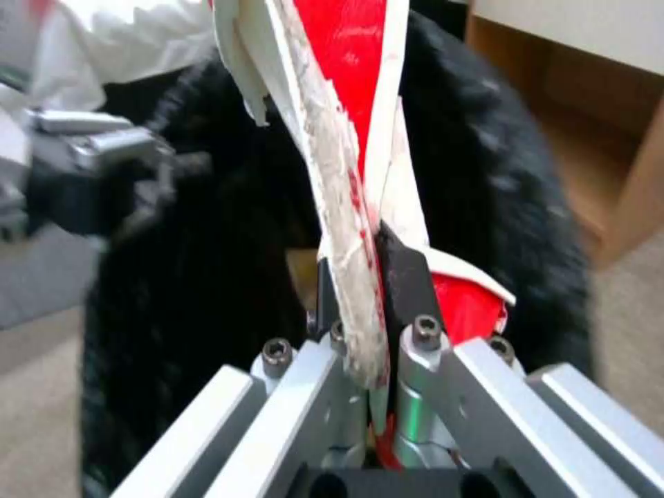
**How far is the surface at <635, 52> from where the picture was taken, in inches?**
Depth: 19.7 in.

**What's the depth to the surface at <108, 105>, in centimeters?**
Roughly 55.0 cm.

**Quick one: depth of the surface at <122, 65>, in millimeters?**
Somewhere near 524 mm.

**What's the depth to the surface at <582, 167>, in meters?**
It's 0.722 m away.

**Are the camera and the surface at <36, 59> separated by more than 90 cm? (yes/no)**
no

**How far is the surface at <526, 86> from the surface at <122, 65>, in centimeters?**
Estimated: 92.3 cm.

